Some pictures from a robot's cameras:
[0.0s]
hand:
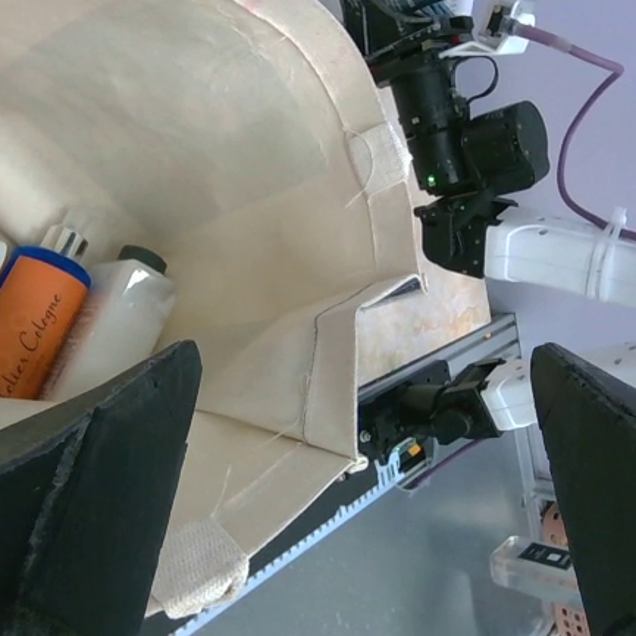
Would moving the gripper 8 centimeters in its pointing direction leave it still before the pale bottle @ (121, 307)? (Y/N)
Y.
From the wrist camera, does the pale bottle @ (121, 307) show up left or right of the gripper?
Left.
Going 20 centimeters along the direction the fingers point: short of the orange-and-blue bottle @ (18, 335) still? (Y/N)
N.
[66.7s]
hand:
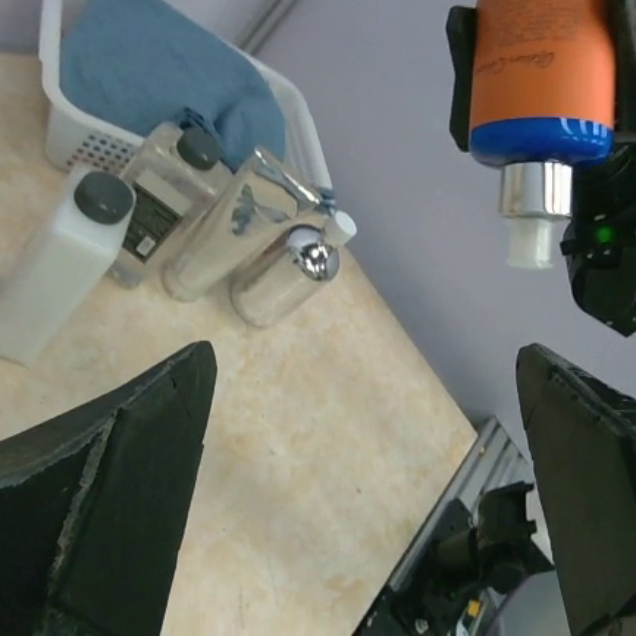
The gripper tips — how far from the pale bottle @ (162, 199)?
Roughly 39.3 centimeters.
